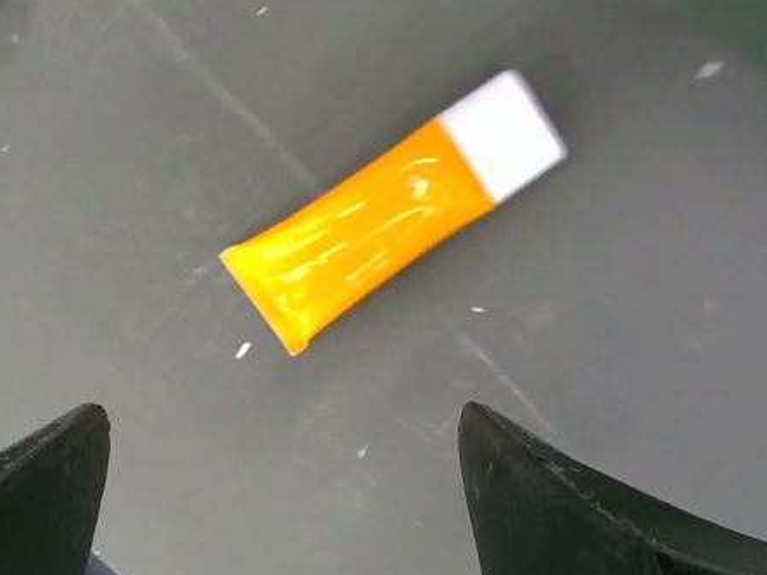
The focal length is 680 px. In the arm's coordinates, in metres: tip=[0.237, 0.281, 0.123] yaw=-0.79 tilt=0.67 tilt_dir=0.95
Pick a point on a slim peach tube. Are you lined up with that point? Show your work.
Slim peach tube: at (313, 265)
Where the gripper would land, going straight down: (322, 326)
Offset right in the image ≈ -0.004 m
Offset up in the image ≈ 0.022 m
Image right, in the arm's axes = (cos(yaw), sin(yaw)) = (cos(-0.79), sin(-0.79)) = (0.704, -0.710)
Image up, in the arm's axes = (-sin(yaw), cos(yaw)) = (0.710, 0.704)
Move = offset right × image right + offset up × image up = -0.004 × (0.704, -0.710) + 0.022 × (0.710, 0.704) = (0.013, 0.018) m
Goal = tip + move = (0.237, 0.281) + (0.013, 0.018) = (0.250, 0.299) m
Length of the move = √(0.013² + 0.018²) = 0.022 m
Lined up (within 0.02 m)? 0.022 ≥ 0.02, so no
